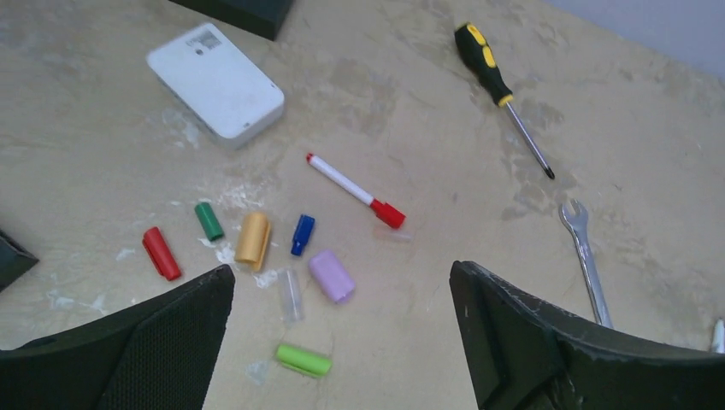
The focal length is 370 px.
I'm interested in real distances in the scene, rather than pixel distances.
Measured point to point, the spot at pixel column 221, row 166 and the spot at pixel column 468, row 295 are 24.9 centimetres apart.
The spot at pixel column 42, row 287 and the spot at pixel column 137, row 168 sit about 10.5 centimetres from each other.
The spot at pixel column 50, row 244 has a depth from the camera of 26.3 centimetres.
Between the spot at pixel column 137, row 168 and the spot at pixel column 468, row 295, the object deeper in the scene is the spot at pixel column 137, row 168.
